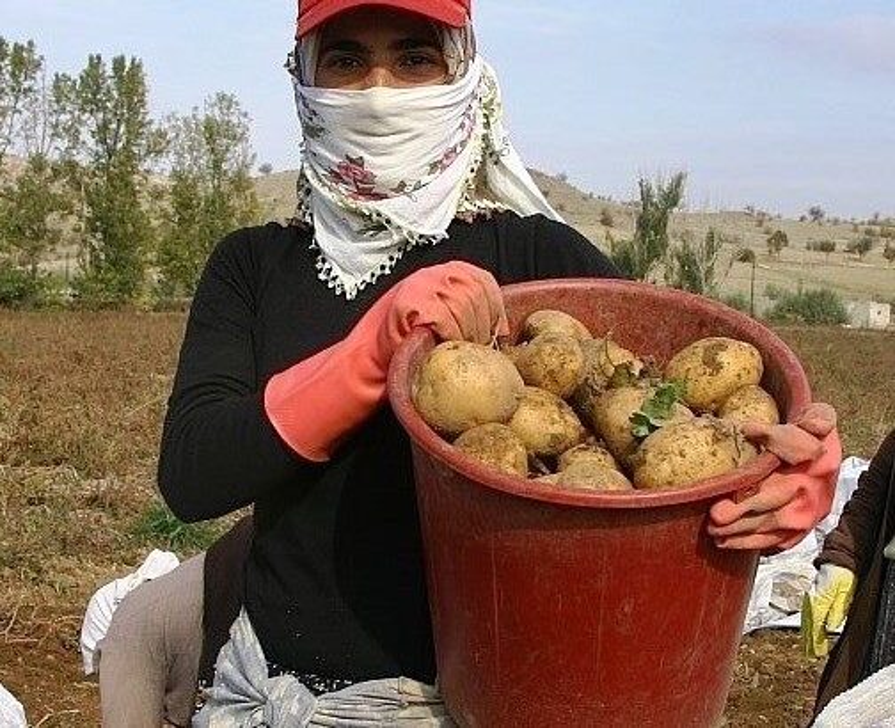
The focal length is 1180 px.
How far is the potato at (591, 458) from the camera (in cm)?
143.0
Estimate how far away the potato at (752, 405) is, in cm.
146.6
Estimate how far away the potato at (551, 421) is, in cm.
147.4
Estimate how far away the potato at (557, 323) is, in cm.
159.7
